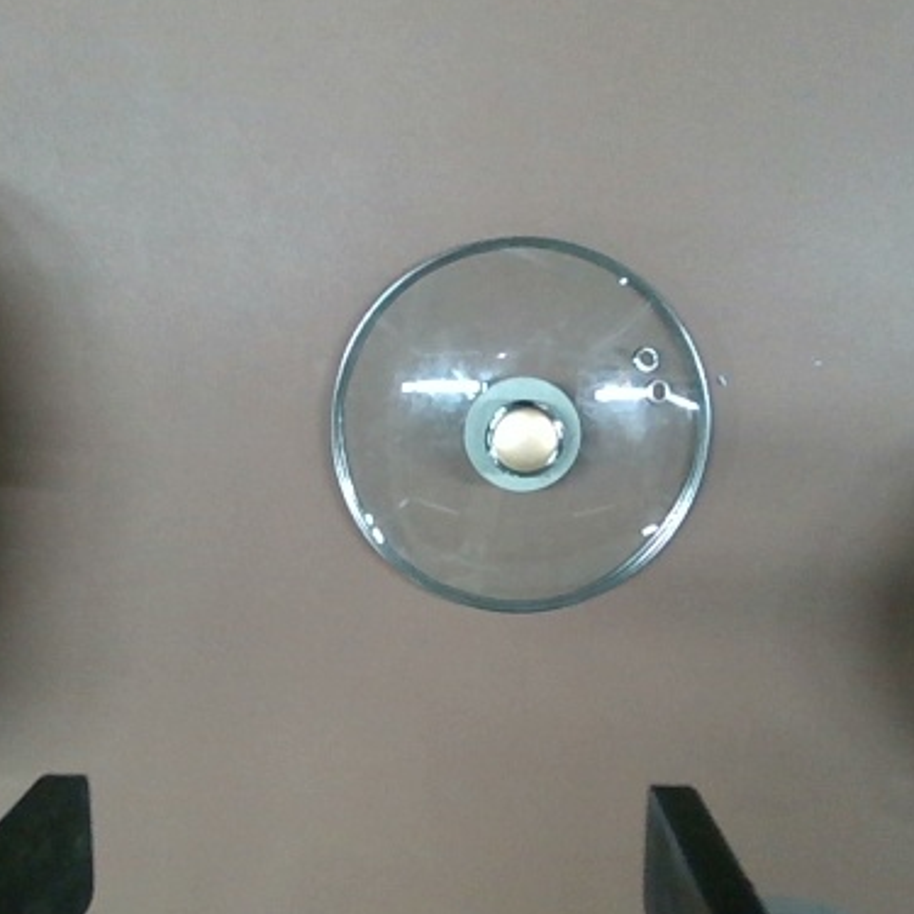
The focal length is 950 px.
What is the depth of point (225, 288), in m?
0.600
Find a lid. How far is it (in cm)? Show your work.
Location: (522, 388)
Endpoints: (336, 409), (707, 440)
Span in the image = √((707 − 336)² + (440 − 409)²) = 372 px
Physical span ≈ 23.9 cm
Distance = focal length × physical span / span in the image = 950 × 23.9 / 372 = 61.0 cm
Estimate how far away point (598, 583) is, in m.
0.622
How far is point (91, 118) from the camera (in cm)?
58.4
